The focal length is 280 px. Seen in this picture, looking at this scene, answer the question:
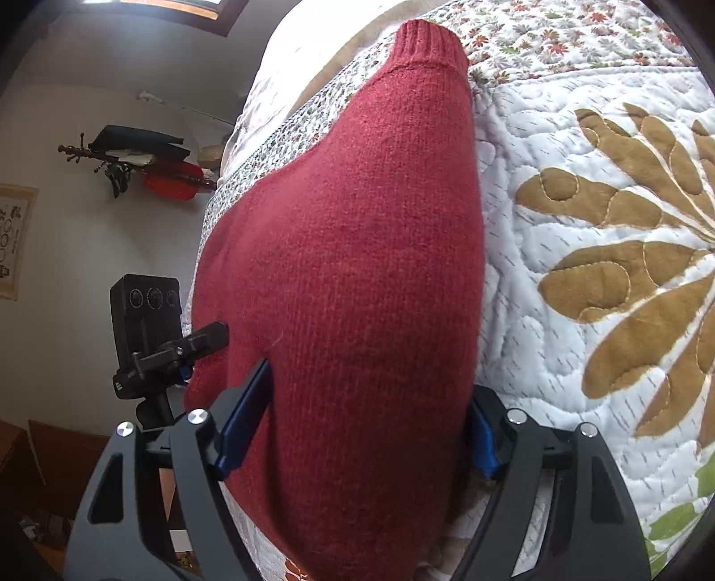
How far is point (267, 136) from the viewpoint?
424 millimetres

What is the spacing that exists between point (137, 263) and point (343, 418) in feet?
7.217

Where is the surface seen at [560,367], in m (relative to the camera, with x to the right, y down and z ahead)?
(0.069, 0.025, 0.072)

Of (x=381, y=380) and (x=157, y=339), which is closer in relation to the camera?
(x=381, y=380)

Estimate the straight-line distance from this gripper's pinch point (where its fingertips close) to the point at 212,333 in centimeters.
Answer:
9.9

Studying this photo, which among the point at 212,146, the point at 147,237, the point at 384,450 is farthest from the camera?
the point at 212,146

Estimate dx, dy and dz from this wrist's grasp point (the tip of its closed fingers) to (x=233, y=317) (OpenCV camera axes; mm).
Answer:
(-71, -23, 13)

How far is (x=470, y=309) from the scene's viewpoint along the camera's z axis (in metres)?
0.078

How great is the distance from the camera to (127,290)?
0.179m

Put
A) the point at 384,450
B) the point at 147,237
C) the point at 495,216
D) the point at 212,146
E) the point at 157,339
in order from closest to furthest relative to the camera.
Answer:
the point at 384,450 → the point at 495,216 → the point at 157,339 → the point at 147,237 → the point at 212,146

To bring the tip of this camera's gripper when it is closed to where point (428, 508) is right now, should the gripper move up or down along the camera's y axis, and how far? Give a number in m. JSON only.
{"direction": "down", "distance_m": 0.041}

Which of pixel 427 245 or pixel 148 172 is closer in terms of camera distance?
pixel 427 245

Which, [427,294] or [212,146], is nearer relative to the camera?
[427,294]

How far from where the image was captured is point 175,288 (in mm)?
252

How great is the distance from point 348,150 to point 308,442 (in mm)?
105

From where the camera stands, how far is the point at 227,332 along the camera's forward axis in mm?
157

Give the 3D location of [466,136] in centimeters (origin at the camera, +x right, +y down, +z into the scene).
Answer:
(4.2, -6.1, 8.7)

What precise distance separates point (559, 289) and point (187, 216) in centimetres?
232.6

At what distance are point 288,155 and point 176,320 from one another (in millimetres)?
233

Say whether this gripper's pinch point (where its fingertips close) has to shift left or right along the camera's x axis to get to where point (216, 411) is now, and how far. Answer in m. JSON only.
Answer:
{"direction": "left", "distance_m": 0.049}

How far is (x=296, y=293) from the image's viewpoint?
0.294 feet

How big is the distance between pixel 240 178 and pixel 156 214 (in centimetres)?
182.2

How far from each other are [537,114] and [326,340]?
5.37 inches

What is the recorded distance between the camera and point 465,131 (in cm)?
8.7

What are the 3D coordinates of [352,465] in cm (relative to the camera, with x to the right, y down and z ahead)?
(-0.2, 5.3, 7.3)

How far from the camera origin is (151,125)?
4.639 ft

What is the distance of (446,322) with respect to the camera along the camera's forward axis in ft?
0.246
